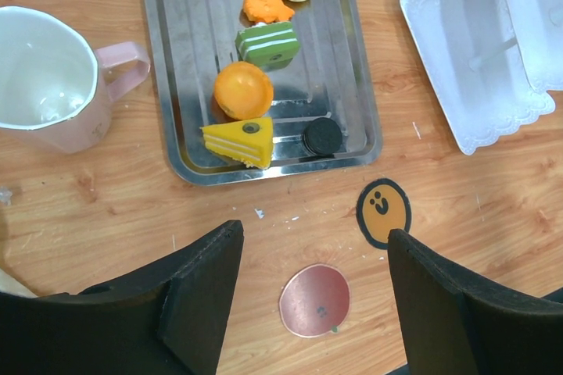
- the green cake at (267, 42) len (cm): 6.7
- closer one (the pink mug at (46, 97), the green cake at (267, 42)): pink mug
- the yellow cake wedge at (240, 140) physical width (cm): 4.0
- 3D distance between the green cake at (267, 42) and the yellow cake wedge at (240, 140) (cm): 12.1
